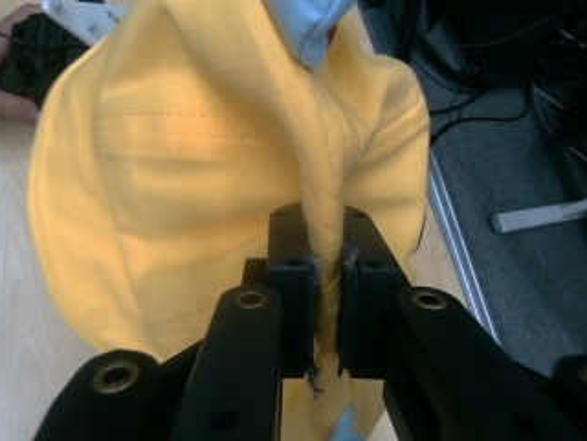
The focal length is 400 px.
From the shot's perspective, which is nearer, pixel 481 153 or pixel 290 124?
pixel 290 124

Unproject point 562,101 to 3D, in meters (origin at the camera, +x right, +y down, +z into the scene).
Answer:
(1.208, -0.533, 1.835)

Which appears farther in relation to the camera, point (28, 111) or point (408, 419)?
point (28, 111)

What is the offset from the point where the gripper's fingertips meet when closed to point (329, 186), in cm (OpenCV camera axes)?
(0.4, -1.4, -2.8)

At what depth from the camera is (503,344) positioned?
131.0cm

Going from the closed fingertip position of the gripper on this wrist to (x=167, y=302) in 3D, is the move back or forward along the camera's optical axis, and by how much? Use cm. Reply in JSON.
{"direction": "forward", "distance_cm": 3.4}

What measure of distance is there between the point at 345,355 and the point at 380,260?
0.071 ft

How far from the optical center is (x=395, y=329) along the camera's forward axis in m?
0.07

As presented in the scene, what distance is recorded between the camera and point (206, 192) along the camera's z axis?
0.13 meters

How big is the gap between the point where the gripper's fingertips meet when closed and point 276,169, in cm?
2.6

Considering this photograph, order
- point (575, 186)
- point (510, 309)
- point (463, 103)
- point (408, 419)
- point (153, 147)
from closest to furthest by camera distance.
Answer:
point (408, 419)
point (153, 147)
point (510, 309)
point (463, 103)
point (575, 186)

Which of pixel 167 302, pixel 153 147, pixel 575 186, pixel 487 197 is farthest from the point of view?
pixel 575 186

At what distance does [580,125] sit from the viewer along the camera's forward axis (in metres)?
1.45

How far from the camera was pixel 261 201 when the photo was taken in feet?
0.42

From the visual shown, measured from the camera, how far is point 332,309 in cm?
9.1

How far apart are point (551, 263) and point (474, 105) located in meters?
0.66

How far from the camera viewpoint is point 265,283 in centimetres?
8.6

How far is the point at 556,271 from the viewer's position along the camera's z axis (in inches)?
59.04

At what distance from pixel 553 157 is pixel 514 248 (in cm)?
51.8

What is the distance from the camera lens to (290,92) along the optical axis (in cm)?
8.2

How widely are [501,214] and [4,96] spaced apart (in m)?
1.48

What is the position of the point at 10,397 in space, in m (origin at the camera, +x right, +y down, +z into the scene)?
(-0.227, 0.142, 0.308)

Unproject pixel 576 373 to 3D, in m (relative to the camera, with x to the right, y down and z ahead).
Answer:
(0.040, 0.022, 0.058)

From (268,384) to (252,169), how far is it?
0.08 metres

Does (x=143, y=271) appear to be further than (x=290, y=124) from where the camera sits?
Yes

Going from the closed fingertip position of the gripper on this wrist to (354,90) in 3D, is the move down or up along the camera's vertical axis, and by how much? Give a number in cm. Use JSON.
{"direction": "up", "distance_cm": 4.4}

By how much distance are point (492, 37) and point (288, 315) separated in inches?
61.46
